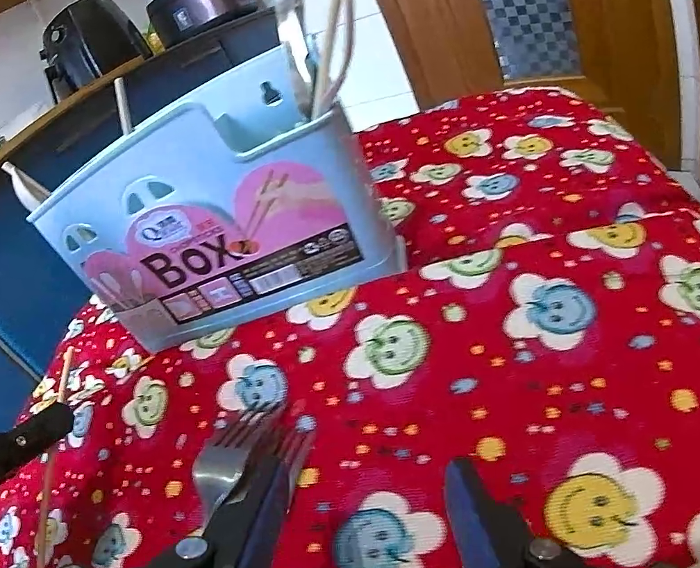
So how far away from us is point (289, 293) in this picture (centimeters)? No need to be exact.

Roughly 23cm.

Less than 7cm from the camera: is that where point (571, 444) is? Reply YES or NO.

NO.

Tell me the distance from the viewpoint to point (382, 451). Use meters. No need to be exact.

0.15m or so.

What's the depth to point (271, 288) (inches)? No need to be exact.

The camera is 9in from point (271, 288).

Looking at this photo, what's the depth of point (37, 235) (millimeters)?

It's about 569mm away.

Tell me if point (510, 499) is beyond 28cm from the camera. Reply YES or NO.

NO.

